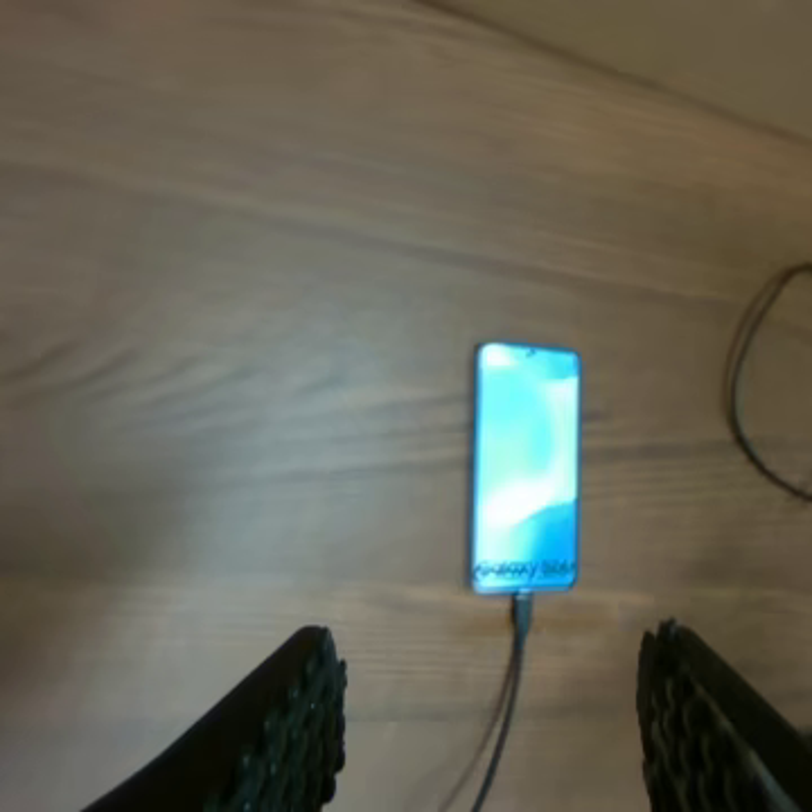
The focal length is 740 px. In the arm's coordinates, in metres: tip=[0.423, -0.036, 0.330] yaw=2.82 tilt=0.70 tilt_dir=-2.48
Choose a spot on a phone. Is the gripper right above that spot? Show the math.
Phone: pixel (526, 386)
Going straight down, the gripper lands at: (207, 529)
Offset right in the image ≈ 0.191 m
Offset up in the image ≈ 0.090 m
Image right, in the arm's axes = (cos(yaw), sin(yaw)) = (cos(2.82), sin(2.82)) = (-0.949, 0.316)
Image up, in the arm's axes = (-sin(yaw), cos(yaw)) = (-0.316, -0.949)
Move = offset right · image right + offset up · image up = 0.191 · (-0.949, 0.316) + 0.090 · (-0.316, -0.949) = (-0.210, -0.025) m
New position = tip + move = (0.423, -0.036) + (-0.210, -0.025) = (0.213, -0.061) m
Distance to move = √((-0.210)² + (-0.025)²) = 0.211 m
Lined up (within 0.02 m)? 0.211 ≥ 0.02, so no
